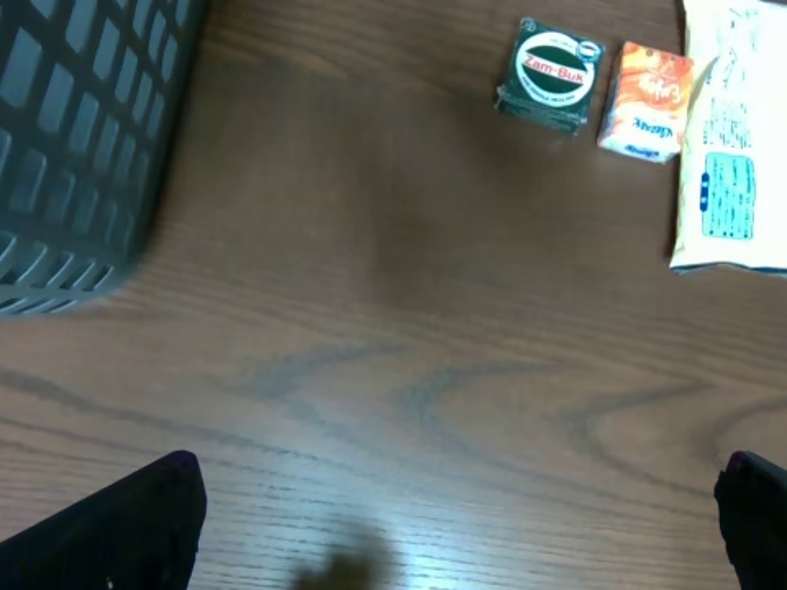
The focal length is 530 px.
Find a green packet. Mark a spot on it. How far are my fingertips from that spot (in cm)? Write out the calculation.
Where the fingertips would meet: pixel (451, 484), depth ≈ 9.5 cm
Green packet: pixel (545, 92), depth ≈ 36.0 cm
Ahead = object depth − fingertip depth = 36.0 − 9.5 = 26.5 cm
Right of the fingertips ≈ 6.1 cm
Down from the fingertips ≈ -17.2 cm
Total distance = √(ahead² + right² + down²) = √(26.5² + 6.1² + (-17.2)²) = 32.2 cm
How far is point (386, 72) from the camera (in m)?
0.37
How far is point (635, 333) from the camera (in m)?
0.37
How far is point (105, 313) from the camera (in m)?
0.33
